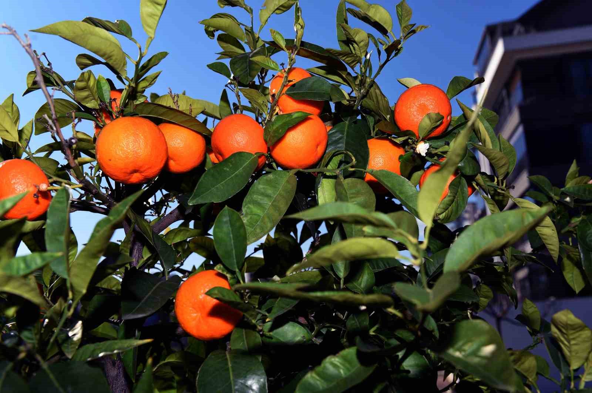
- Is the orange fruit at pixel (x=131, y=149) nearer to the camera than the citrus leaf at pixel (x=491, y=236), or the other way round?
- the citrus leaf
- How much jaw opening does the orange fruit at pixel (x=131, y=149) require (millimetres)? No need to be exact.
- 70 millimetres
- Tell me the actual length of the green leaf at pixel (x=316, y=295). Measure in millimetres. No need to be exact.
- 118 millimetres
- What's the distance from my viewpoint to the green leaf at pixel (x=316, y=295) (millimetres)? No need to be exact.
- 480 millimetres
